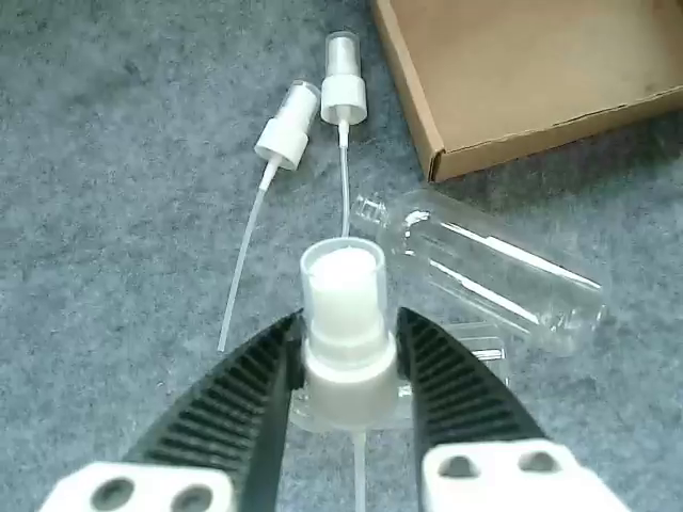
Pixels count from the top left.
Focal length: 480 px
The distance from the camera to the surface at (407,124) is 24.0 cm.
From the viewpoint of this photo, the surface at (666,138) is 22.9 cm away.
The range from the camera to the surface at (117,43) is 27.0 cm.
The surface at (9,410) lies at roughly 24.6 cm from the camera.
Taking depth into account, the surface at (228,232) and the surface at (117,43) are 12.8 cm apart.
